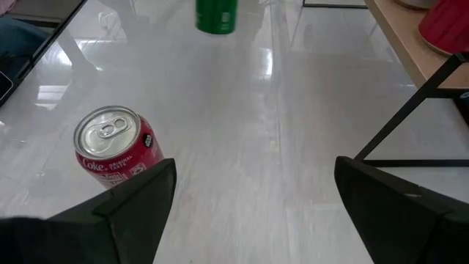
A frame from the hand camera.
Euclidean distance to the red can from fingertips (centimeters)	13.4
